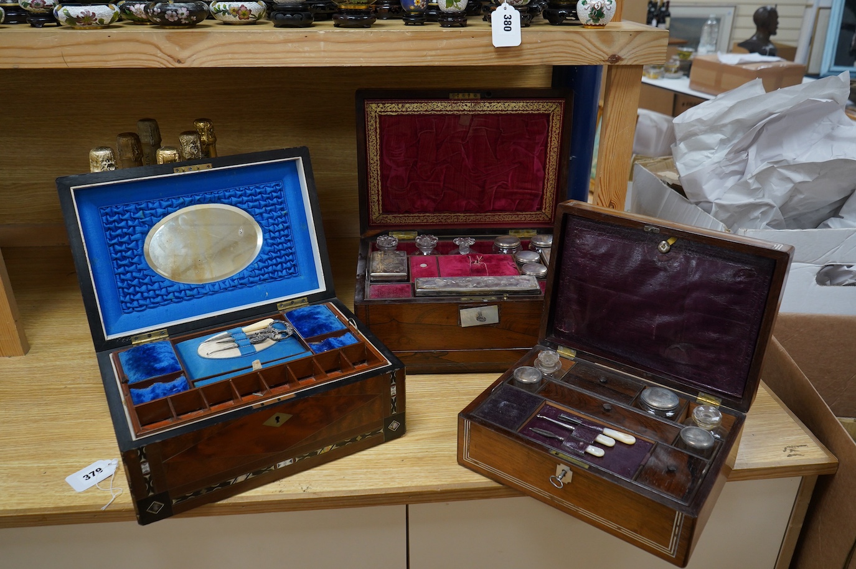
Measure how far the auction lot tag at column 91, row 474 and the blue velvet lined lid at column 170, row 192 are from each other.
About 0.330 m.
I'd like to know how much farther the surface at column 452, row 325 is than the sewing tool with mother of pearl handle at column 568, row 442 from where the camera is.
About 0.173 m.
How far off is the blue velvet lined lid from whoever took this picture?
About 1.025 m.
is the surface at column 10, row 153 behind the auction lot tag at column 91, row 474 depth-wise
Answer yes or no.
Yes.
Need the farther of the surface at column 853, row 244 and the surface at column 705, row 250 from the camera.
The surface at column 853, row 244.
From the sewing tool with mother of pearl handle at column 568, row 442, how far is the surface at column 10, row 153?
About 0.997 m.
